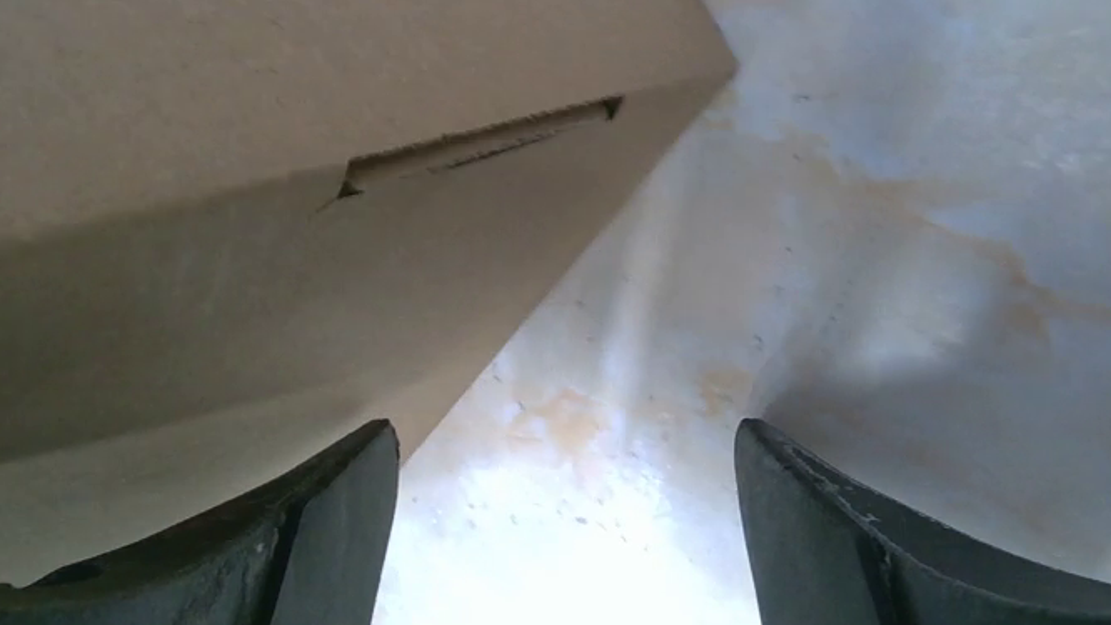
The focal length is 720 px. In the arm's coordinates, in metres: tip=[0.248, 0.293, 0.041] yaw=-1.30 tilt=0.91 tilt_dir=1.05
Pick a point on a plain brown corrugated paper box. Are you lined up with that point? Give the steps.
Plain brown corrugated paper box: pixel (199, 92)
Going straight down, the gripper lands at: (647, 399)
Offset right in the image ~ 0.020 m (measured in the arm's xy plane; from this camera angle, the point appears left of the landing spot)
Offset up in the image ~ 0.063 m
Image right, in the arm's axes = (cos(yaw), sin(yaw)) = (cos(-1.30), sin(-1.30)) = (0.267, -0.964)
Image up, in the arm's axes = (-sin(yaw), cos(yaw)) = (0.964, 0.267)
Move = offset right * image right + offset up * image up = 0.020 * (0.267, -0.964) + 0.063 * (0.964, 0.267) = (0.066, -0.002) m
New position = tip + move = (0.248, 0.293) + (0.066, -0.002) = (0.314, 0.291) m
Distance to move = sqrt(0.066**2 + (-0.002)**2) = 0.066 m
Lined up (within 0.02 m)? 0.066 >= 0.02, so no
